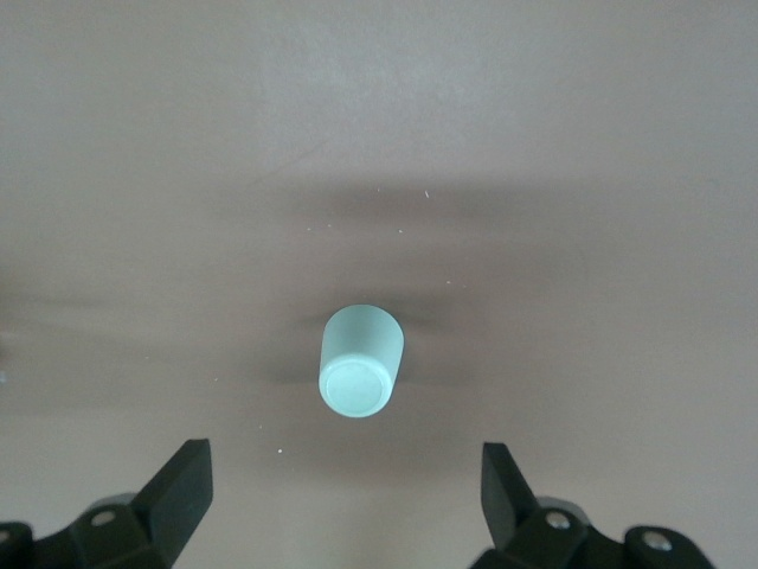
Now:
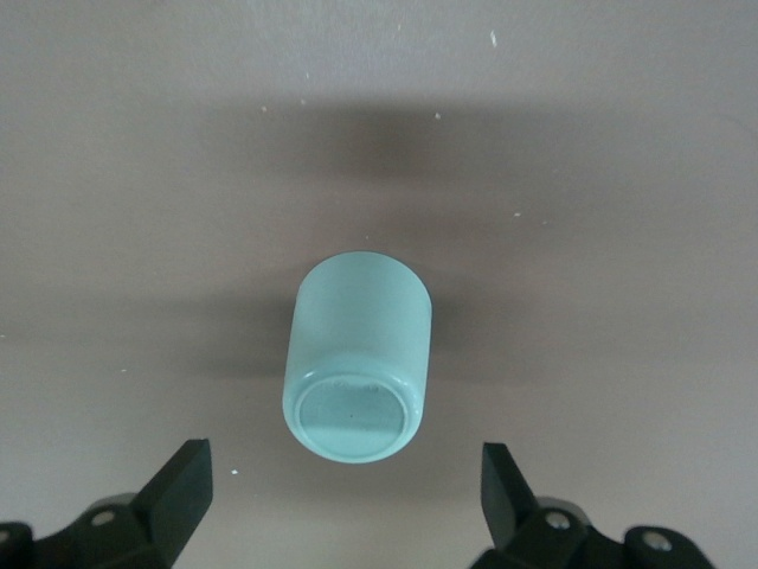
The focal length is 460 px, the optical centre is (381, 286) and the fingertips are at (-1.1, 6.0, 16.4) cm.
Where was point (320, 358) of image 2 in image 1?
[337, 357]
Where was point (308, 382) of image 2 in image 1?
[331, 369]
